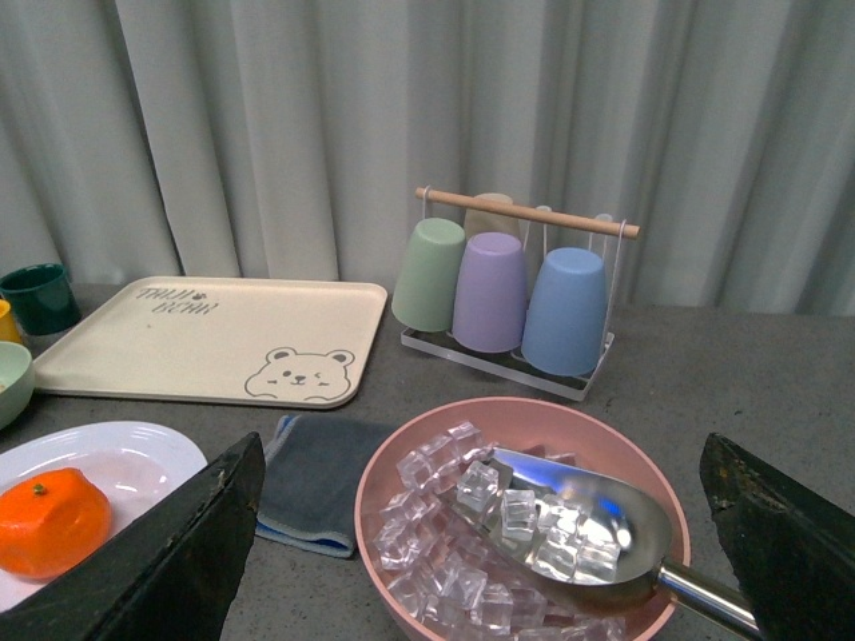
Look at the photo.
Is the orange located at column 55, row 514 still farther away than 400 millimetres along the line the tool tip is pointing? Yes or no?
No.

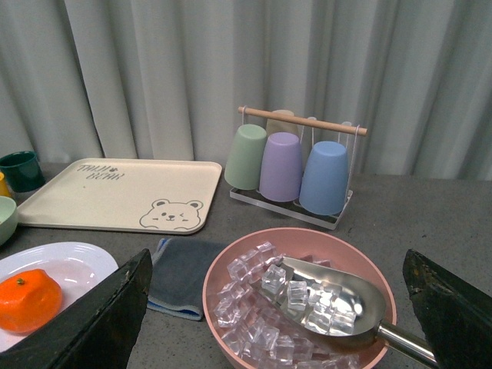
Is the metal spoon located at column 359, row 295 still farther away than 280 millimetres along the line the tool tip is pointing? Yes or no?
No.

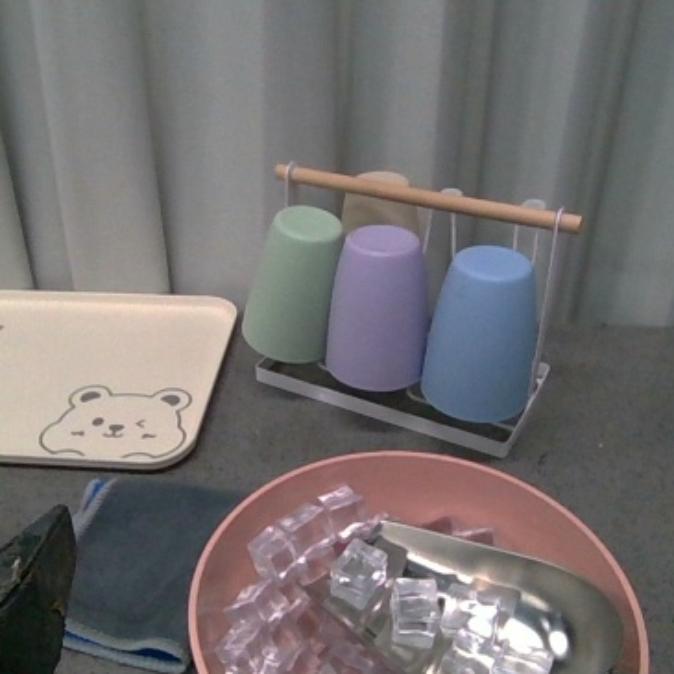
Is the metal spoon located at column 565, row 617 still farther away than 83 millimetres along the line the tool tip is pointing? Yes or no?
Yes.

